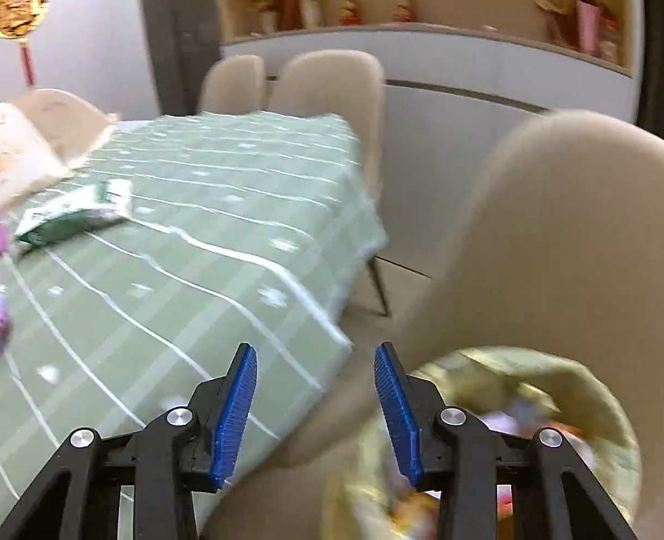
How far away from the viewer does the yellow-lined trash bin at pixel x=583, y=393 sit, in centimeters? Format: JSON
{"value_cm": 20.0}
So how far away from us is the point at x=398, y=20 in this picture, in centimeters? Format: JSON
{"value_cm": 102.5}
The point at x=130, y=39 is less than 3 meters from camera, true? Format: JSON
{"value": true}
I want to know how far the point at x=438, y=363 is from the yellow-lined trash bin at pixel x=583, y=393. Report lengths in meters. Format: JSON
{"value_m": 0.129}
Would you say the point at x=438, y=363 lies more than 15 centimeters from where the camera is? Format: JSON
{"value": true}
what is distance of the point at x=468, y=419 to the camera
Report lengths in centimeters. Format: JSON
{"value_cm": 7.5}
